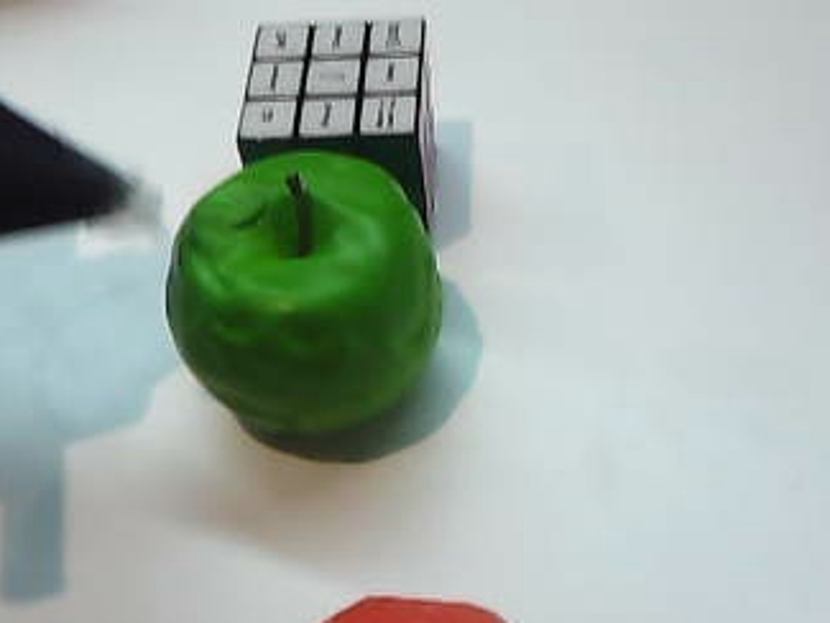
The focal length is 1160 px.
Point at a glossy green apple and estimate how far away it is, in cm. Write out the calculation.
Position in the image: (300, 277)
Edges: (243, 173), (366, 419)
Size in the image = √((366 - 243)² + (419 - 173)²) = 275 px
Physical size ≈ 7.8 cm
Distance = focal length · physical size / size in the image = 1160 · 7.8 / 275 = 32.9 cm
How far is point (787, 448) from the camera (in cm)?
33.7
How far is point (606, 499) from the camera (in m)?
0.334
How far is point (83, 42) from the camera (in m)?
0.493
